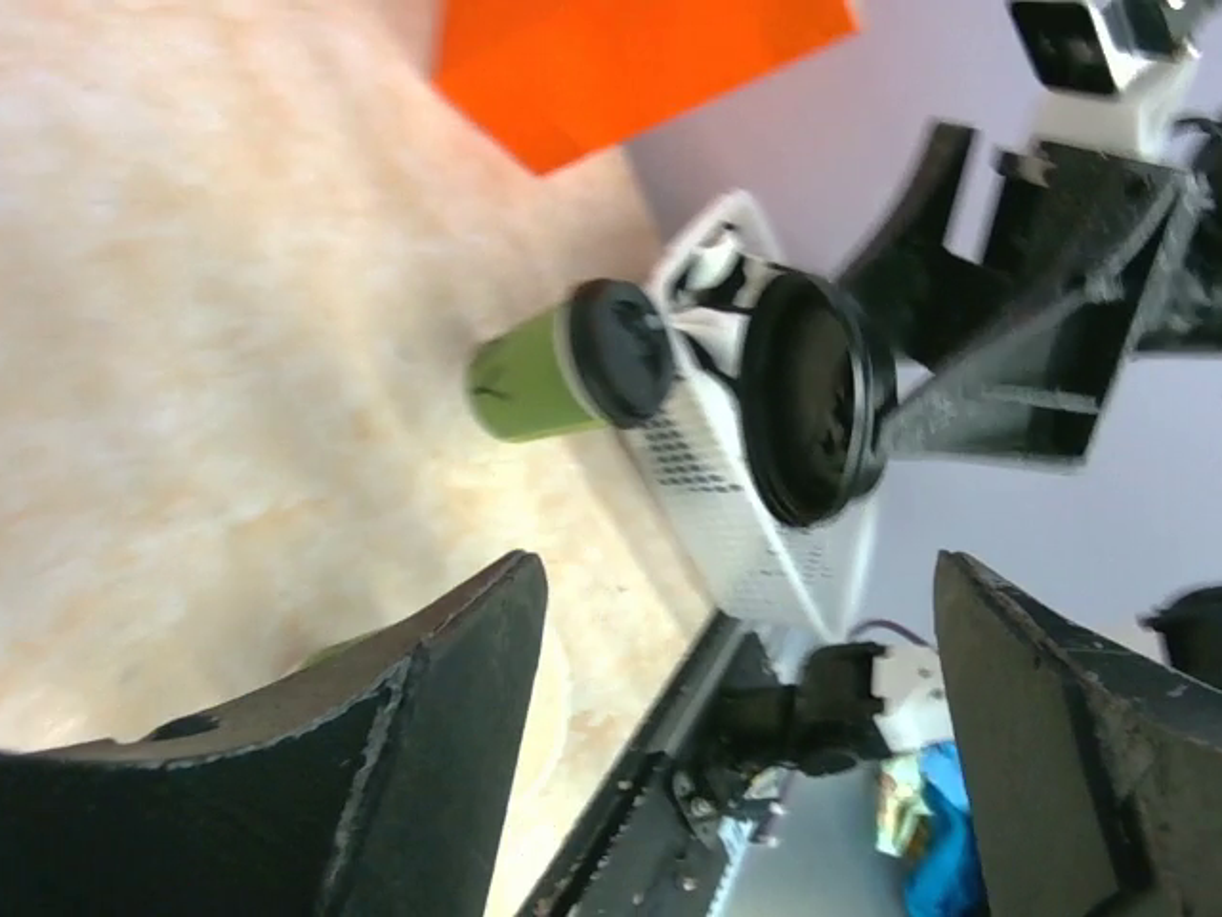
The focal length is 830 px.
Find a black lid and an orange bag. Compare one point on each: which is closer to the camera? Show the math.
Black lid: pixel (617, 329), depth ~ 47.2 cm
Orange bag: pixel (568, 71), depth ~ 55.4 cm
Depths: 47.2 < 55.4
Closer: black lid
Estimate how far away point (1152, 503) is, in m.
0.824
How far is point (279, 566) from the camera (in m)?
0.385
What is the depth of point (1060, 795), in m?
0.088
